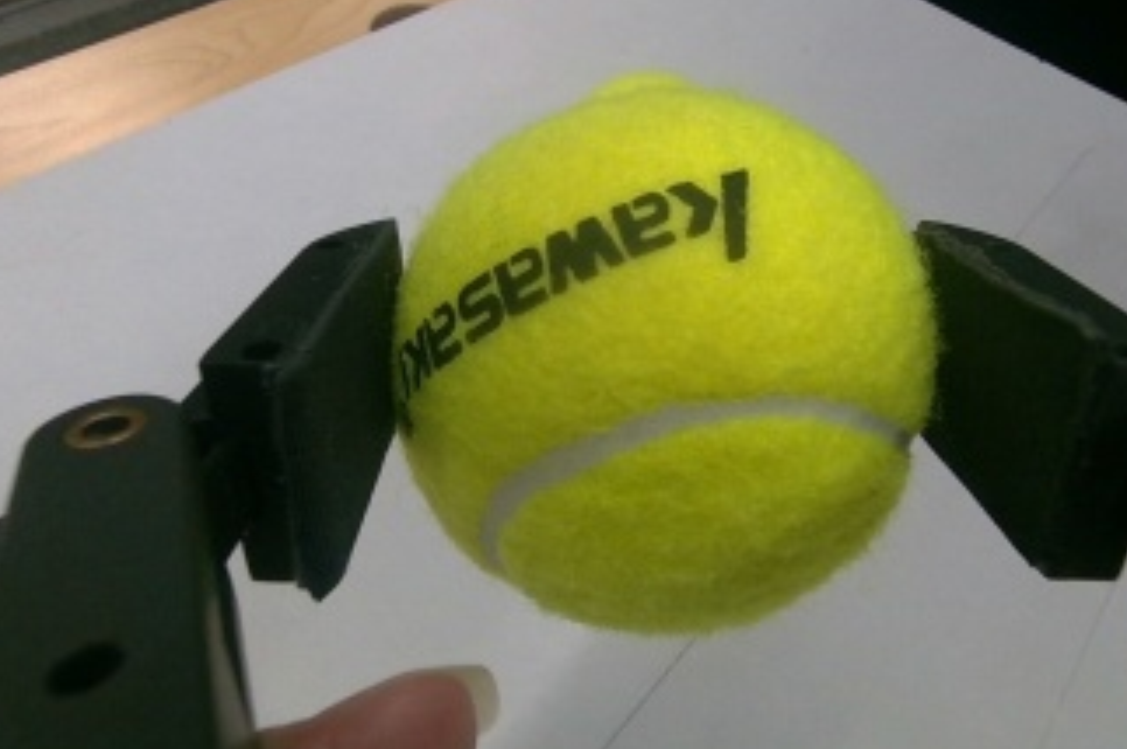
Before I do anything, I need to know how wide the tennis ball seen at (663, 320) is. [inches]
2.6 inches
